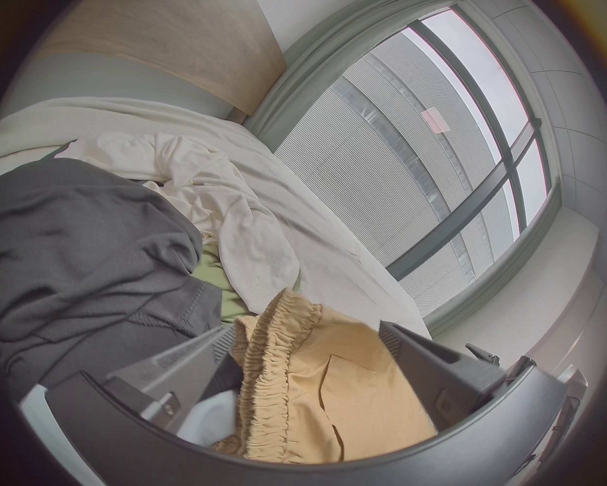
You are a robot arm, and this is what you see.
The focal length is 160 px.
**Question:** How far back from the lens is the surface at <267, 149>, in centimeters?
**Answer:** 88.3cm

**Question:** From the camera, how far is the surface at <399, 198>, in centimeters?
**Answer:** 105.2cm

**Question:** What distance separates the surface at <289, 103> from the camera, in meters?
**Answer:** 0.779m

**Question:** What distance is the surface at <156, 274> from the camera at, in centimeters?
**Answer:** 9.3cm

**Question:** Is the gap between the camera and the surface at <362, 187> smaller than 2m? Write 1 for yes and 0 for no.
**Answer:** 1

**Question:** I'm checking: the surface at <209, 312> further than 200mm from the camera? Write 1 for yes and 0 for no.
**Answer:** 0

